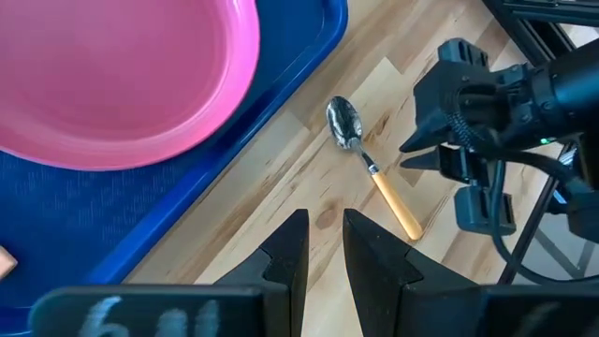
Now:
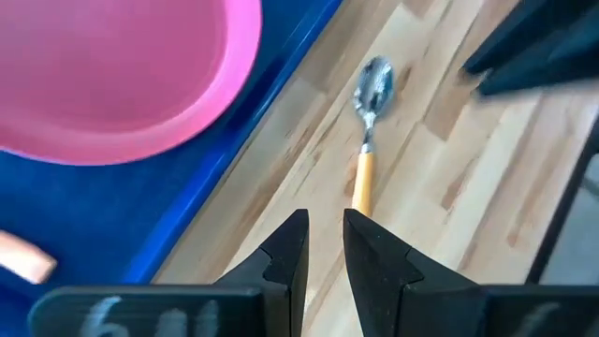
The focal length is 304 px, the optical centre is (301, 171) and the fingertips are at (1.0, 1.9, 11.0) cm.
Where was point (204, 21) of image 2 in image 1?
[205, 47]
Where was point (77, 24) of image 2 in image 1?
[85, 32]
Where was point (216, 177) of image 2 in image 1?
[196, 194]
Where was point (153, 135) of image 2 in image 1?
[145, 145]
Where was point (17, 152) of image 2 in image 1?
[8, 150]
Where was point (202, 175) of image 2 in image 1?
[182, 191]
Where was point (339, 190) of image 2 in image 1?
[312, 220]
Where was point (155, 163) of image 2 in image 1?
[139, 175]
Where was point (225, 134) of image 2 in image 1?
[209, 155]
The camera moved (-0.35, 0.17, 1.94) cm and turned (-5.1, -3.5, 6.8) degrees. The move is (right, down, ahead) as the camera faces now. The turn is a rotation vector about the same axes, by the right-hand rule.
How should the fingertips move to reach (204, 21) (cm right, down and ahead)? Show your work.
Same point in image 1: (205, 47)
Lens distortion: small, but the shift is too small to rely on once the turn is undone
Depth ≈ 26.8 cm
Right of the camera ≈ -8.6 cm
Down from the camera ≈ -13.4 cm
Offset = (right, down, depth) − fingertips = (-8.6, -13.4, 26.8) − (1.0, 1.9, 11.0) = (-9.6, -15.3, 15.8) cm
If I closed now, would that point be between the fingertips? no
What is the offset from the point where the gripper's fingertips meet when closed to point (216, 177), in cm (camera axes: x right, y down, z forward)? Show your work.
Same point in image 1: (196, 194)
Lens distortion: small
Without the rotation = (196, 194) rotated by (5.1, 3.5, -6.8) degrees = (219, 178)
Shift in x = 219 − 216 = 3 px, too small to triangulate
Depth ≈ 25.7 cm
Right of the camera = (x − centre x) × depth ÷ focal length = (216 − 301) × 25.7 ÷ 304 = -7.2 cm
Down from the camera = (y − centre y) × depth ÷ focal length = (177 − 171) × 25.7 ÷ 304 = 0.5 cm
Offset = (right, down, depth) − fingertips = (-7.2, 0.5, 25.7) − (1.0, 1.9, 11.0) = (-8.2, -1.4, 14.7) cm
If I closed now, would that point be between the fingertips? no
